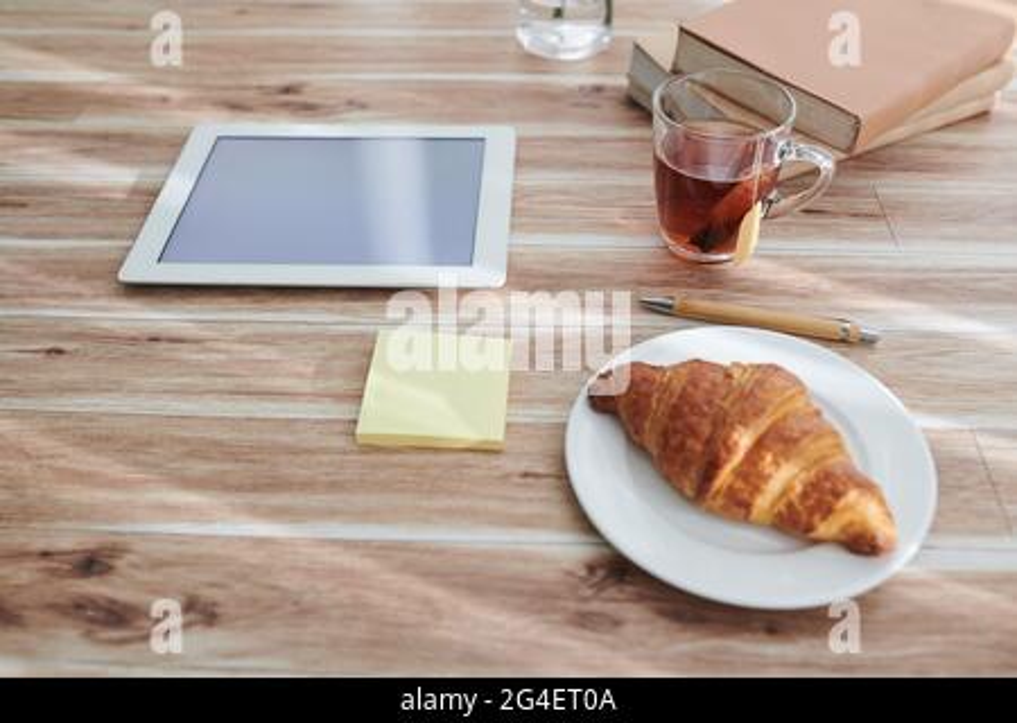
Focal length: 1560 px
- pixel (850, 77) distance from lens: 40.0 in
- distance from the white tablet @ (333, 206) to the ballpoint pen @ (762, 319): 11.1 in
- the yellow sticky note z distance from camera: 33.8 in
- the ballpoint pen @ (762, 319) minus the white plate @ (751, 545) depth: 4.7 in
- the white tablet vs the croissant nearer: The croissant
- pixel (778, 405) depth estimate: 31.3 in
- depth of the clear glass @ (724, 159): 36.3 in
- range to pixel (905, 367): 34.8 in
